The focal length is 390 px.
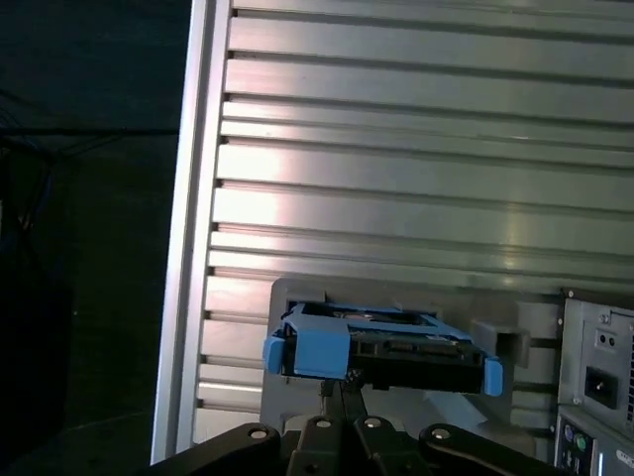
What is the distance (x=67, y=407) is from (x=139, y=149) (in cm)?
80.7

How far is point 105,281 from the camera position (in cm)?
117.7

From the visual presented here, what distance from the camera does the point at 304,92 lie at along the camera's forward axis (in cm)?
35.6

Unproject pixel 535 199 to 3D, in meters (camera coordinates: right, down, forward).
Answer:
(0.196, -0.038, 0.350)

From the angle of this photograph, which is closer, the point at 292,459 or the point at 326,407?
the point at 292,459

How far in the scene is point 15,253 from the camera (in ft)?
3.665

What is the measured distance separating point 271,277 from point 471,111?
9.20 inches

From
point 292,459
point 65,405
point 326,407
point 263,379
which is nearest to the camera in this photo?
point 292,459

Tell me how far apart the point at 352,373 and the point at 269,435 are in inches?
3.05

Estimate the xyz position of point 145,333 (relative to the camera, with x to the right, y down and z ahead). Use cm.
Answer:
(-51.7, 27.4, 117.0)

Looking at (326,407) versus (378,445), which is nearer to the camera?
(378,445)

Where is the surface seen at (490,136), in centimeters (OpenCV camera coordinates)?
(15.7, -9.6, 35.2)

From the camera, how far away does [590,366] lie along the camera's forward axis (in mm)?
317

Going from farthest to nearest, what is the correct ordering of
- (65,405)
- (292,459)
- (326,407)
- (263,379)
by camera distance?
(65,405) > (263,379) > (326,407) > (292,459)

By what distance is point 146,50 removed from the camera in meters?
1.221

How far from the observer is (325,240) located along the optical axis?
1.155 feet

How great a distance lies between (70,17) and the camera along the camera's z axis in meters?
1.236

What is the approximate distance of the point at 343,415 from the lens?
0.433 feet

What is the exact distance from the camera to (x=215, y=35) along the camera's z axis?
0.359m

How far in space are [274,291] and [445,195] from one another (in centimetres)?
17.4

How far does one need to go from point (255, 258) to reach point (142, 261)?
951 millimetres

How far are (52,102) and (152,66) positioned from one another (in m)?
0.337

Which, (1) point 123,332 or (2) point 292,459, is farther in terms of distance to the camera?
(1) point 123,332
